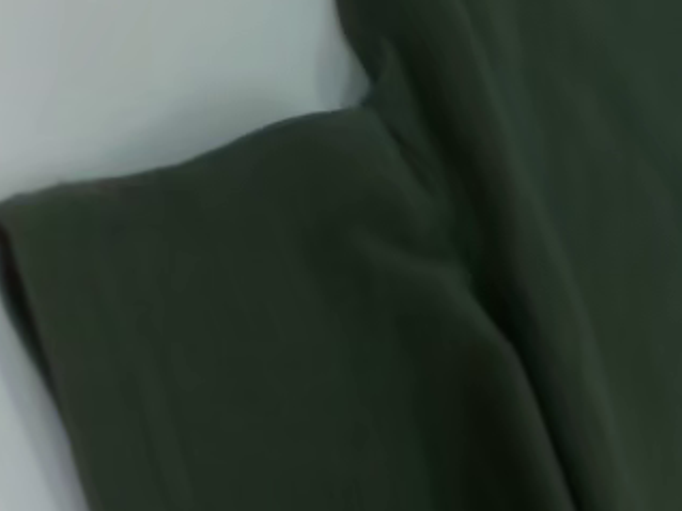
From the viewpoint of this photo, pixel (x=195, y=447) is 20 cm away.
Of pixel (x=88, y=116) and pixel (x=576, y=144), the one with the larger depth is pixel (x=576, y=144).
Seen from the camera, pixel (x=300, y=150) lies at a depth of 24 cm.
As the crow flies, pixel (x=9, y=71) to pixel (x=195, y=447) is 7 cm.
